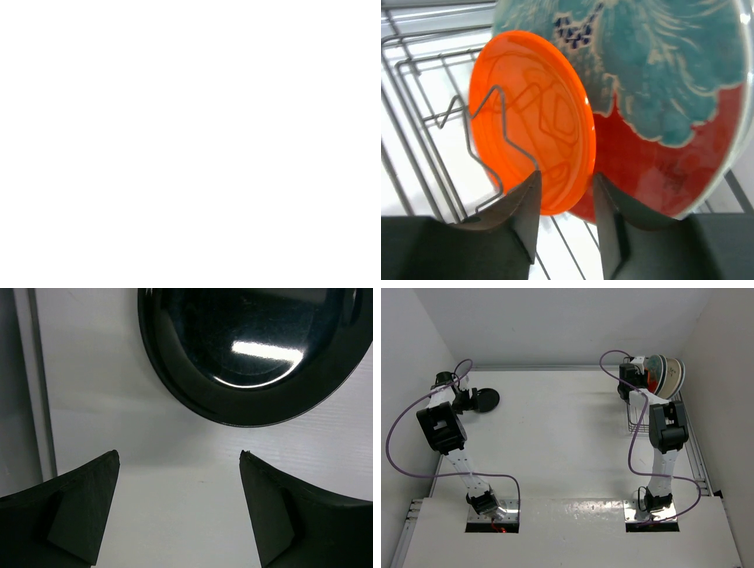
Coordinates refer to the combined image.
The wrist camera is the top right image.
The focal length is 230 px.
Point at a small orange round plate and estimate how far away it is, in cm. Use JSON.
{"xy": [532, 116], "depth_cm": 18.6}
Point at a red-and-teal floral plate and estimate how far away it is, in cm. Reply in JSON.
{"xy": [661, 105], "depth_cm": 13.7}
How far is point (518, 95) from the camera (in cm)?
18.8
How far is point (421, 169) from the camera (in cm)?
21.5
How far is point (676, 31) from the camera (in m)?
0.115
